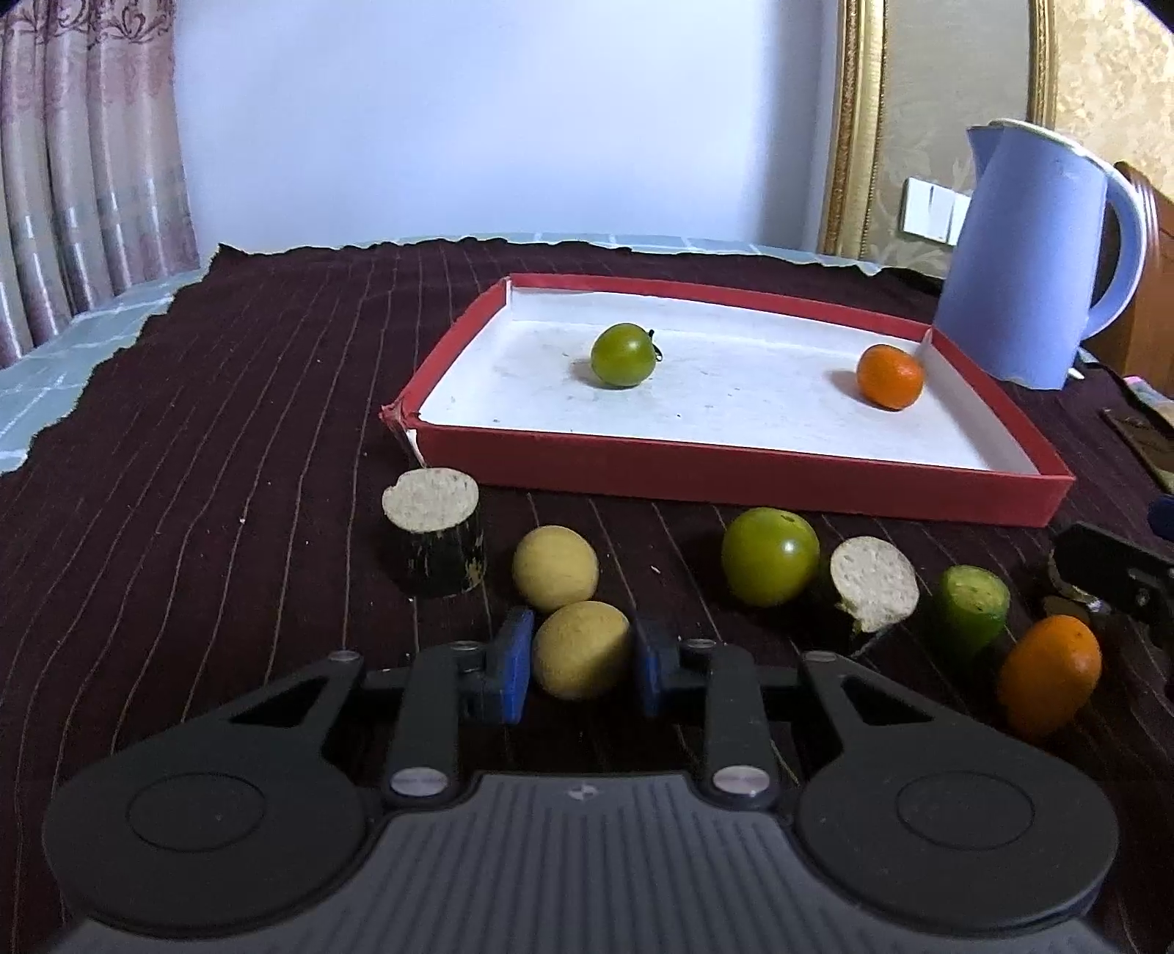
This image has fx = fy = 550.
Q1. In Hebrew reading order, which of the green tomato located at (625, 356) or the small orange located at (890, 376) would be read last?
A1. the green tomato

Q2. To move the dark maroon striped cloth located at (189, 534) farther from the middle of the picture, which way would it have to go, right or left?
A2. left

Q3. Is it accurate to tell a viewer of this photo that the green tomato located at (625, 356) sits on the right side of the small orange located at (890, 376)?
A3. no

